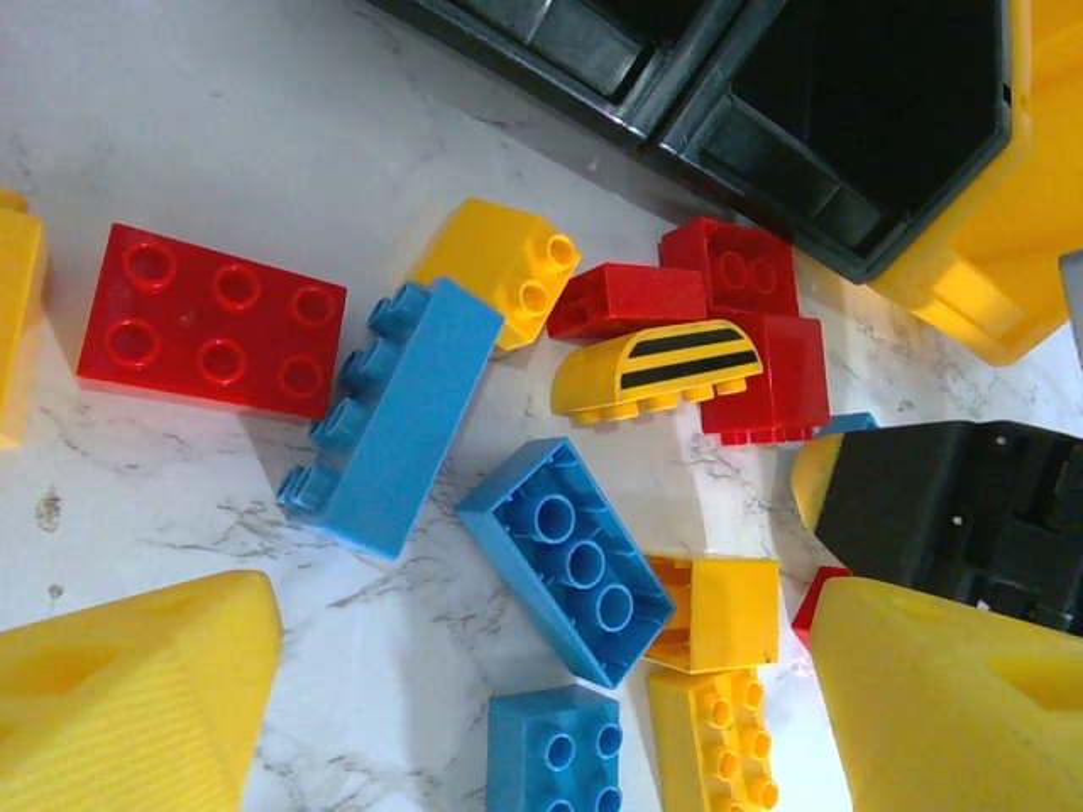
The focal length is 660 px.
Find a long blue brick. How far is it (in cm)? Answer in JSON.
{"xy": [554, 740], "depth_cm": 16.7}
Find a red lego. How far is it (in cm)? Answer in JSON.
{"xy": [190, 320], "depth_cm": 13.4}
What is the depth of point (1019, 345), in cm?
30.6
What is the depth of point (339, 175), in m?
0.176
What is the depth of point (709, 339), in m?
0.202
